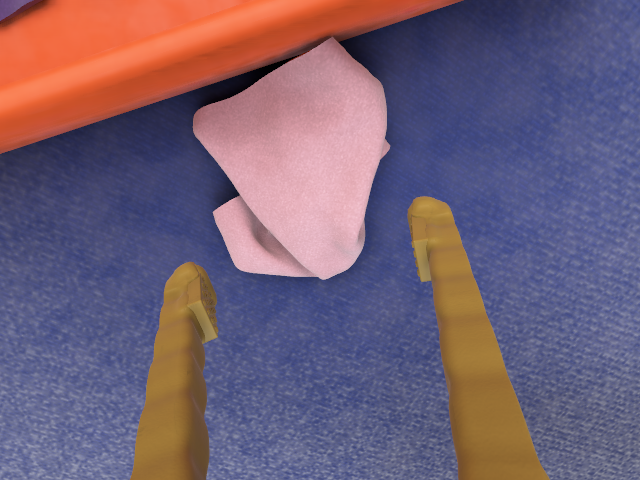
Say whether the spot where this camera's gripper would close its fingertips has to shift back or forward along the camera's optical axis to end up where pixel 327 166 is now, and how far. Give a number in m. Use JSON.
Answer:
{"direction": "forward", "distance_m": 0.106}

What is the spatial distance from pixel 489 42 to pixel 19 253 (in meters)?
0.462

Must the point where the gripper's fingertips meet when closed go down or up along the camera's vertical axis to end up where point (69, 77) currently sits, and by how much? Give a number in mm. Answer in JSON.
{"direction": "up", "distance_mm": 81}

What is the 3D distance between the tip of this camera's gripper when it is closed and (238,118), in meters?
0.164

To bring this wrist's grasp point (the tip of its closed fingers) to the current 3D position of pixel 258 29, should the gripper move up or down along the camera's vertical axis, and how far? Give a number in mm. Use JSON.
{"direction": "up", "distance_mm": 104}

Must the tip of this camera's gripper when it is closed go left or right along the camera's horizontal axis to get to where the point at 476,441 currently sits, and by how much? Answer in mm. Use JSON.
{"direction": "right", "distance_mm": 31}

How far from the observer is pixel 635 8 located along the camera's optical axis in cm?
29.6

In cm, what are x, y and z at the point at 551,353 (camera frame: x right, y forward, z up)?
(27.0, 41.8, -13.2)

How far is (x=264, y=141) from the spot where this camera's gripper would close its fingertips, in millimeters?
144

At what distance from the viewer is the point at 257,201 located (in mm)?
301

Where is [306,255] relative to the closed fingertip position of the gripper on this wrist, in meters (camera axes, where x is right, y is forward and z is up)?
(-0.007, 0.142, -0.008)

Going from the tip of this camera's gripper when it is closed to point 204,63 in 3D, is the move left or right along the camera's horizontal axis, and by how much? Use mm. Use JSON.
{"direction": "left", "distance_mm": 59}

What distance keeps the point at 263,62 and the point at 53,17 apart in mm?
159

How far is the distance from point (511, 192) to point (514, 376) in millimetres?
229

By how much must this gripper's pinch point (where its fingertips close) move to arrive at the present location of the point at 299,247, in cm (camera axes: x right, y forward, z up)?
(-1.2, 13.6, 0.0)

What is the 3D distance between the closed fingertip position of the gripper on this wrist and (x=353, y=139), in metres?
0.135

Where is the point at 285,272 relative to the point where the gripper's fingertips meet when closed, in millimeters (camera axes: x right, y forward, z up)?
(-27, 160, -24)

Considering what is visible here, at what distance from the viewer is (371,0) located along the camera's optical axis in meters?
0.177

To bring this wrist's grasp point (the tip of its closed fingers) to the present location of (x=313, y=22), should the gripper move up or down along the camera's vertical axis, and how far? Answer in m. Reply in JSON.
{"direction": "up", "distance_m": 0.118}

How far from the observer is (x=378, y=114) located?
0.266 metres
